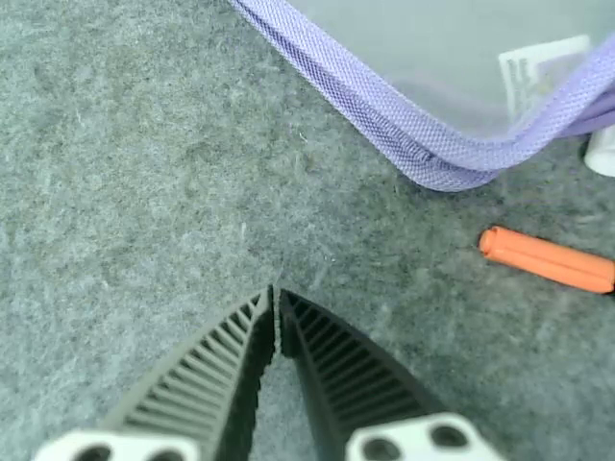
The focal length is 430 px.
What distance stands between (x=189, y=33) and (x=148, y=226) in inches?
3.29

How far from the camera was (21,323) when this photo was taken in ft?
0.502

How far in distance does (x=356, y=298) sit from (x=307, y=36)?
92 mm

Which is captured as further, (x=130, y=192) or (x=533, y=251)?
(x=130, y=192)

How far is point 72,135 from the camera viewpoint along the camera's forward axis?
171 mm

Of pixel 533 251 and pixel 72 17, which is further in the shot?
pixel 72 17

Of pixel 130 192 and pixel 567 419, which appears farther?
pixel 130 192

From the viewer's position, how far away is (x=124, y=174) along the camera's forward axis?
6.52 inches

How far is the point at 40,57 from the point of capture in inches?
7.17

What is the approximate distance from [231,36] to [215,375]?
0.462ft

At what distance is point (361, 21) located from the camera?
17.7cm

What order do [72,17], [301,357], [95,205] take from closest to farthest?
1. [301,357]
2. [95,205]
3. [72,17]

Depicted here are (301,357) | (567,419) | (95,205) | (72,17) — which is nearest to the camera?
(301,357)

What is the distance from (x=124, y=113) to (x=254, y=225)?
71mm

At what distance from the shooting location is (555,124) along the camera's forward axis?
0.137 m

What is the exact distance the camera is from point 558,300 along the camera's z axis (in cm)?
14.4

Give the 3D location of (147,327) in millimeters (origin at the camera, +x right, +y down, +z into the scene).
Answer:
(-55, 33, 150)

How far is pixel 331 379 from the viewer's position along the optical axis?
9.2 centimetres

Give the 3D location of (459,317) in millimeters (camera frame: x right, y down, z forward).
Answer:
(51, 29, 145)

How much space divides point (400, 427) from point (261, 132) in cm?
12.2

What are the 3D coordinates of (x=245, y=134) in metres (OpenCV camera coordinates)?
(-0.023, -0.037, 0.167)

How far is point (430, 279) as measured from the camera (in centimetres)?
14.9

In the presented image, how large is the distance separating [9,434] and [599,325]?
0.198 meters
